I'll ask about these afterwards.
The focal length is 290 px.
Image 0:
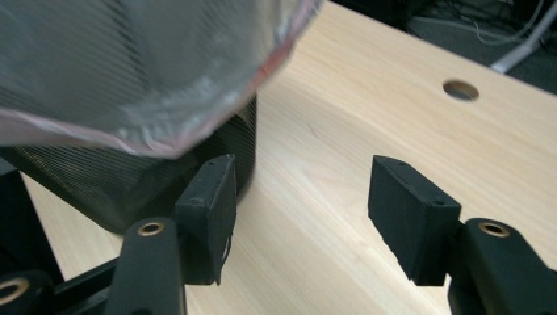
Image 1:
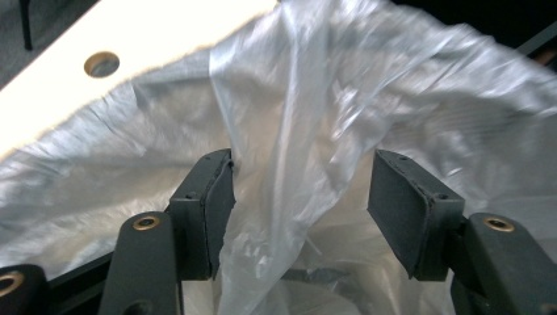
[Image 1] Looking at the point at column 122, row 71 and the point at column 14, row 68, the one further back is the point at column 14, row 68.
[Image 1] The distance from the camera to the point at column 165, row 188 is 28.3 cm.
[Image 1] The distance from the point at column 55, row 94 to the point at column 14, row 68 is 104.8 cm.
